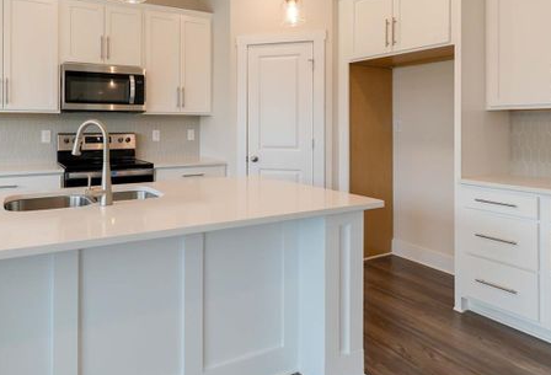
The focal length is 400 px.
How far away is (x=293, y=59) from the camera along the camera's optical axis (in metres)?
3.63

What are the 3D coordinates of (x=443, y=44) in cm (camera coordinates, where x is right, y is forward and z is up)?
(111, 293, 101)

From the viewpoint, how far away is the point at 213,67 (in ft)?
13.0

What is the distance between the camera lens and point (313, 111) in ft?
12.0

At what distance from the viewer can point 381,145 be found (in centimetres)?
401

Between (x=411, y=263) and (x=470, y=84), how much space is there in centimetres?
174

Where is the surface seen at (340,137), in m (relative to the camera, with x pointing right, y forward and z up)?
(0.52, 3.70, 0.48)

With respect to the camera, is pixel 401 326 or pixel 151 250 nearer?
pixel 151 250

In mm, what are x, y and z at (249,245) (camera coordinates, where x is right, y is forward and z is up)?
(-156, 2009, -262)

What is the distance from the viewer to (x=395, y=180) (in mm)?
4130

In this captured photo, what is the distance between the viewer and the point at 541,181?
2.98 meters

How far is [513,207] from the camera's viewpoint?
2.82m

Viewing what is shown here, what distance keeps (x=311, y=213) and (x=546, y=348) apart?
182 centimetres

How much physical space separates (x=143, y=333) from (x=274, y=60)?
2.69 m

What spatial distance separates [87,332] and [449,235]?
3.09 metres

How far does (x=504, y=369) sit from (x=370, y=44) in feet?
7.41

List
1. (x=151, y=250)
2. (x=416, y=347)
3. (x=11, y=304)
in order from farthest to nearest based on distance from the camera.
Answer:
(x=416, y=347) → (x=151, y=250) → (x=11, y=304)

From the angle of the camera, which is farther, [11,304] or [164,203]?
[164,203]

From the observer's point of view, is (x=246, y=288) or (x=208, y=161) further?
(x=208, y=161)

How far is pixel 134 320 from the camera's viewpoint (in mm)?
1679

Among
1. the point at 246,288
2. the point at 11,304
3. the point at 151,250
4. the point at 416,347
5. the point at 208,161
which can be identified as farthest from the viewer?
the point at 208,161

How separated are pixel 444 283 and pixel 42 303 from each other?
10.1 ft

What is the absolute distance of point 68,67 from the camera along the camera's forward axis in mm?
3083
